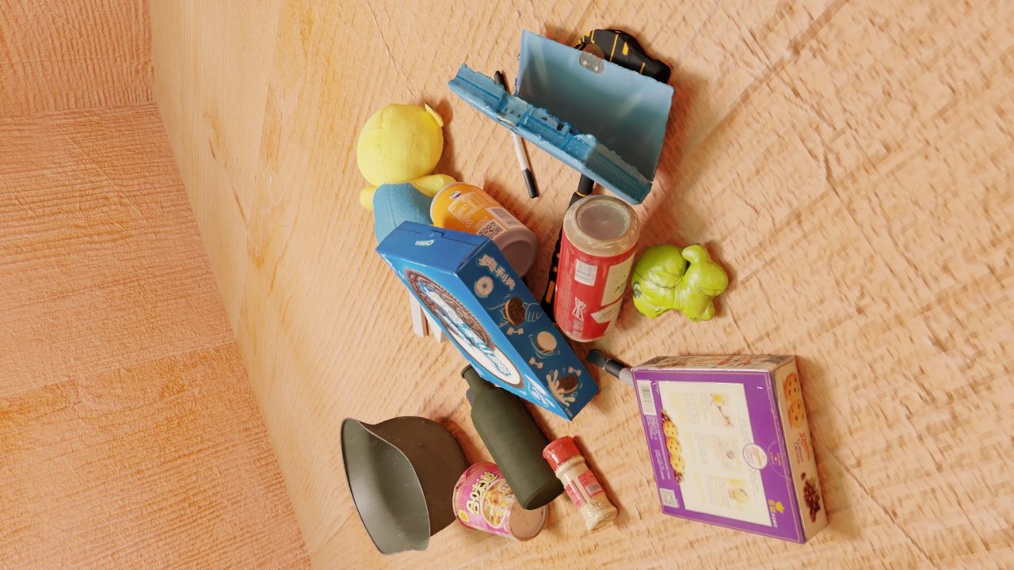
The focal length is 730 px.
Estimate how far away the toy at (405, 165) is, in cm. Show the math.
Edge pixels: (381, 108), (381, 241)
Real span ≈ 18.1 cm
Span in the image = 241 − 108 = 133 px
Distance from the camera = focal length × real span ÷ span in the image = 730 × 18.1 ÷ 133 = 99.3 cm
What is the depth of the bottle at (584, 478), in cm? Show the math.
Edge pixels: (555, 440), (606, 524)
Real span ≈ 11.7 cm
Span in the image = √((606 − 555)² + (524 − 440)²) = 98 px
Distance from the camera = focal length × real span ÷ span in the image = 730 × 11.7 ÷ 98 = 87.2 cm
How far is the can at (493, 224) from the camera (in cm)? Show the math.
Edge pixels: (436, 194), (537, 255)
Real span ≈ 14.2 cm
Span in the image = √((537 − 436)² + (255 − 194)²) = 118 px
Distance from the camera = focal length × real span ÷ span in the image = 730 × 14.2 ÷ 118 = 87.8 cm
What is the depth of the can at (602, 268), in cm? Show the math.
Edge pixels: (607, 195), (580, 342)
Real span ≈ 14.2 cm
Span in the image = √((607 − 580)² + (342 − 195)²) = 149 px
Distance from the camera = focal length × real span ÷ span in the image = 730 × 14.2 ÷ 149 = 69.6 cm
